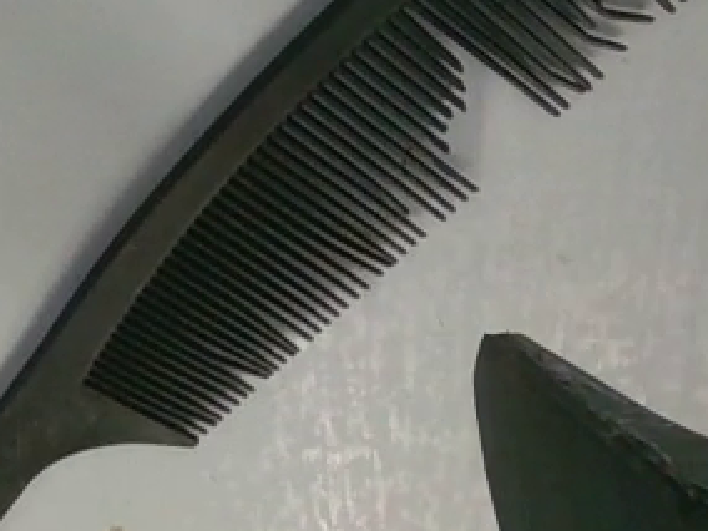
Please tell me the depth of pixel (489, 405) as seen from the camera. No need to be exact. Answer in a sentence.
Answer: Pixel (489, 405) sits about 14cm away.
From the camera, how far is the handled comb seen at (337, 158)? No need to be exact. Answer in a sentence.
Answer: I'd estimate 15cm.
Give me the direct distance from the handled comb seen at (337, 158) to pixel (492, 233). No need to be exact. Answer in a sentence.
Answer: My estimate is 3cm.
Let me know the depth of pixel (492, 233). No need to be exact. Answer in a sentence.
Answer: It's 17cm away.
